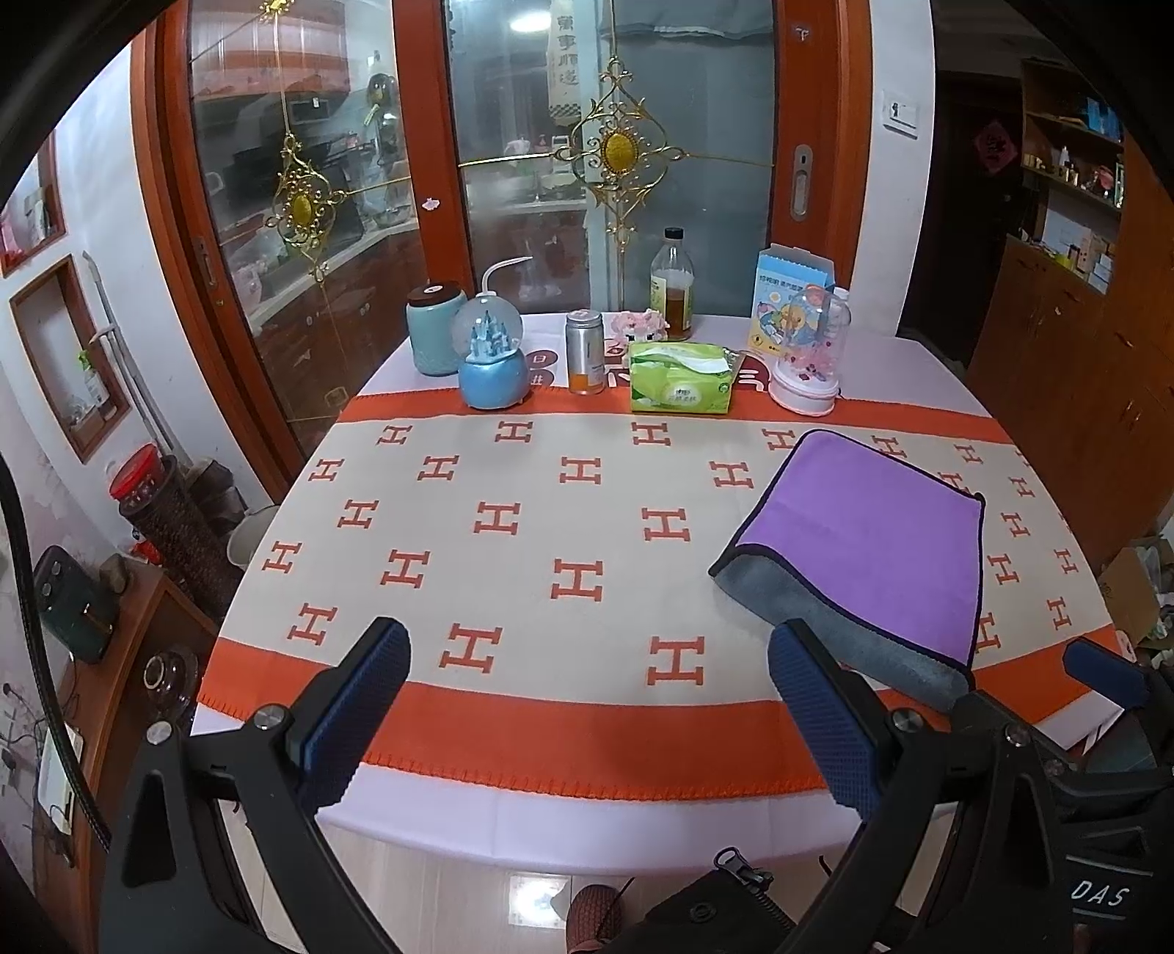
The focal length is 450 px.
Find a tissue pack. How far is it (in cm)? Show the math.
Pixel: (680, 378)
Endpoints: (628, 376), (736, 379)
Apparent span = √((736 − 628)² + (379 − 376)²) = 108 px
Physical span ≈ 13.8 cm
Distance = focal length × physical span / apparent span = 450 × 13.8 / 108 = 57.5 cm
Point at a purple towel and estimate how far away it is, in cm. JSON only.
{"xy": [872, 529], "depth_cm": 42.7}
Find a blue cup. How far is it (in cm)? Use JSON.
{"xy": [436, 330], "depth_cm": 63.7}
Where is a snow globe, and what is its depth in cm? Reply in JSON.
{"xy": [493, 366], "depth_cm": 57.2}
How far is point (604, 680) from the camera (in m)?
0.343
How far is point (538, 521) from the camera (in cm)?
46.7
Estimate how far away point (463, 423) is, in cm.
59.7
